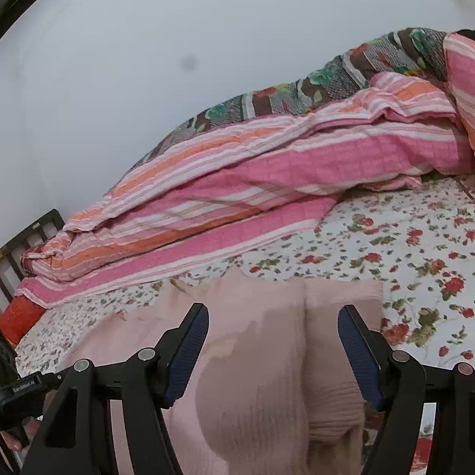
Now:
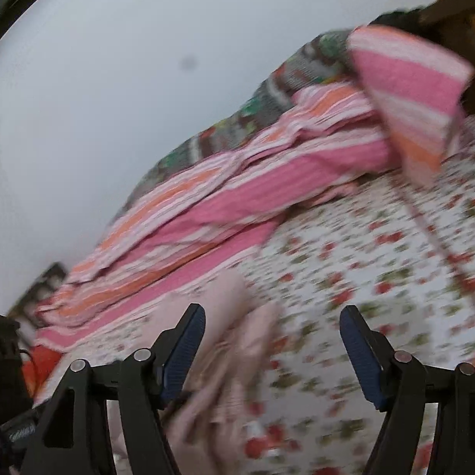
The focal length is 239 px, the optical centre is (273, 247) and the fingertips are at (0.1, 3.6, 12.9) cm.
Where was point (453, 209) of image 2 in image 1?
out of view
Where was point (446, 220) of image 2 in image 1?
out of view
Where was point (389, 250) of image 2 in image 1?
out of view
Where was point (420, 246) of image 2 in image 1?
out of view
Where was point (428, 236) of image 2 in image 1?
out of view
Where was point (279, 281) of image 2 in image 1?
[361, 260]
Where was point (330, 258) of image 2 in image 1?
[421, 244]
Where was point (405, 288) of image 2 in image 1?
out of view
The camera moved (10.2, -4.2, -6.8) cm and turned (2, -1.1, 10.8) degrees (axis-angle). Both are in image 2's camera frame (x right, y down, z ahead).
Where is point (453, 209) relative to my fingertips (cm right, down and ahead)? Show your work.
Match in image 1: out of view, so can't triangulate
Depth by eye ≈ 23.7 cm
Right of the camera ≈ 23.1 cm
Down from the camera ≈ -4.8 cm
Offset = (right, down, depth) - fingertips = (23.1, -4.8, 23.7) - (0.1, 3.6, 12.9) = (23.0, -8.4, 10.8) cm
If I closed now, would that point be between the fingertips? no
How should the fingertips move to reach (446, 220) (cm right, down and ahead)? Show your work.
Match in image 1: out of view, so can't triangulate
Depth by eye ≈ 23.4 cm
Right of the camera ≈ 21.2 cm
Down from the camera ≈ -3.3 cm
Offset = (right, down, depth) - fingertips = (21.2, -3.3, 23.4) - (0.1, 3.6, 12.9) = (21.1, -6.9, 10.5) cm
If I closed now, would that point be between the fingertips? no
